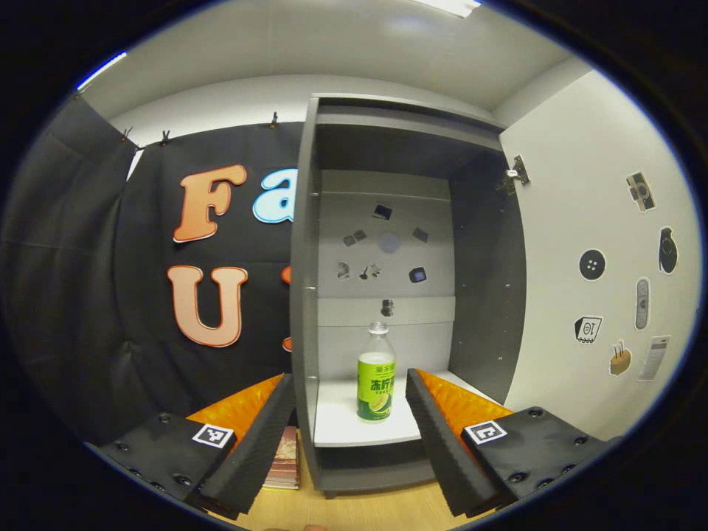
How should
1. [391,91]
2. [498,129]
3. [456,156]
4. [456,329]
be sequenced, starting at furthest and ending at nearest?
[391,91] → [456,329] → [456,156] → [498,129]

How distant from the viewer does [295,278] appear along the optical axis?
10.43 inches

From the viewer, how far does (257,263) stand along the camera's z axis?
0.693 metres

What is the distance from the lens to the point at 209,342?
64.8 centimetres

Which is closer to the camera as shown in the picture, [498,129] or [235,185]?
[498,129]

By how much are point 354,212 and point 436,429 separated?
0.550m

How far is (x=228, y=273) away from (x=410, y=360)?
0.608m

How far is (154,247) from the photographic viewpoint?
660 millimetres

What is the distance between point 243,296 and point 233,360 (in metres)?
0.258

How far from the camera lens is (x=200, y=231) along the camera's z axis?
68.8 cm

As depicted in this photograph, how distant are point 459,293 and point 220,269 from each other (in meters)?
0.708

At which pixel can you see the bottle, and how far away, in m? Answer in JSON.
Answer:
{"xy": [376, 376], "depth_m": 0.335}

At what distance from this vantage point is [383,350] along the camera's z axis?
35.1 centimetres

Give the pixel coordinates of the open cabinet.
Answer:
(304, 295)

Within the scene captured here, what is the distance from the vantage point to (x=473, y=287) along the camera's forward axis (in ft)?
1.596

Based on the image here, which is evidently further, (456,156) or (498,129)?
(456,156)

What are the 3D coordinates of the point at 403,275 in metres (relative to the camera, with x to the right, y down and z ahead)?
(0.119, 0.027, 0.560)

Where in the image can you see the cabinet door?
[596,243]

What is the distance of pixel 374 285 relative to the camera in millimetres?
551

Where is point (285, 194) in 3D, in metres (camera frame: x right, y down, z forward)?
(-0.230, -0.275, 0.744)

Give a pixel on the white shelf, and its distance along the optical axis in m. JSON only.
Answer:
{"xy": [338, 424], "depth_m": 0.318}
